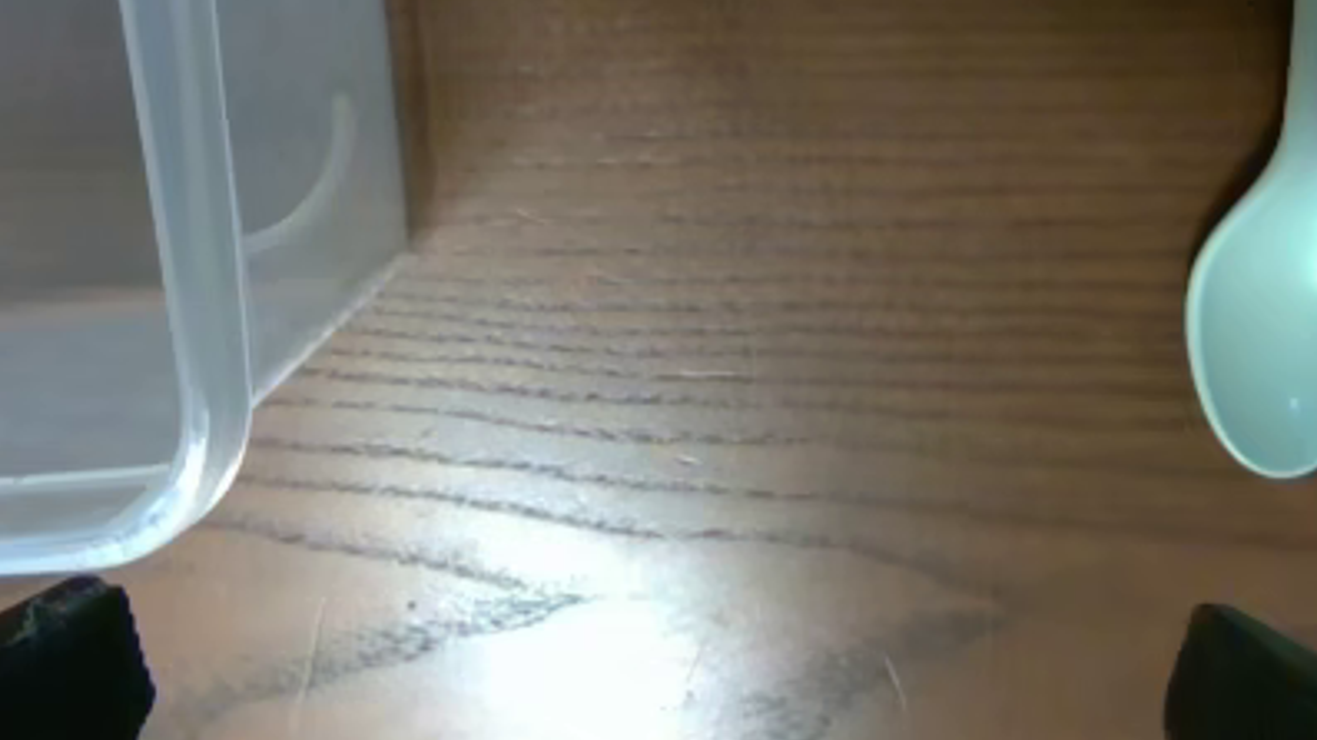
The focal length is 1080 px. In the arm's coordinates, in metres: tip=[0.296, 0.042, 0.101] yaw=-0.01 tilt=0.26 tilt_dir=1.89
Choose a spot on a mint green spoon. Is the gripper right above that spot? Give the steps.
Mint green spoon: at (1295, 263)
Going straight down, the gripper lands at: (694, 363)
Offset right in the picture ≈ 0.104 m
Offset up in the picture ≈ 0.022 m
Picture right, in the arm's axes = (cos(yaw), sin(yaw)) = (cos(-0.01), sin(-0.01)) = (1.000, -0.010)
Picture up, in the arm's axes = (-sin(yaw), cos(yaw)) = (0.010, 1.000)
Move = offset right · picture right + offset up · picture up = 0.104 · (1.000, -0.010) + 0.022 · (0.010, 1.000) = (0.104, 0.021) m
Goal = tip + move = (0.296, 0.042) + (0.104, 0.021) = (0.400, 0.063) m
Length of the move = √(0.104² + 0.021²) = 0.106 m
Lined up (within 0.02 m)? 0.106 ≥ 0.02, so no
